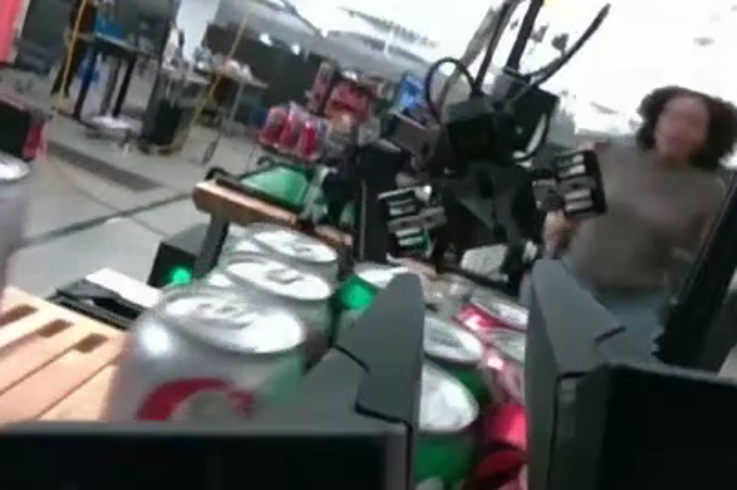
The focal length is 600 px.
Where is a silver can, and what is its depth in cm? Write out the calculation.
Location: (211, 359)
Endpoints: (121, 355), (302, 355)
Span in pixels = 302 - 121 = 181 px
True span: about 6.2 cm
Depth = focal length * true span / span in pixels = 600 * 6.2 / 181 = 20.6 cm
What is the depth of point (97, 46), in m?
5.55
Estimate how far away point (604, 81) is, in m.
4.71
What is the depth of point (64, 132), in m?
5.30
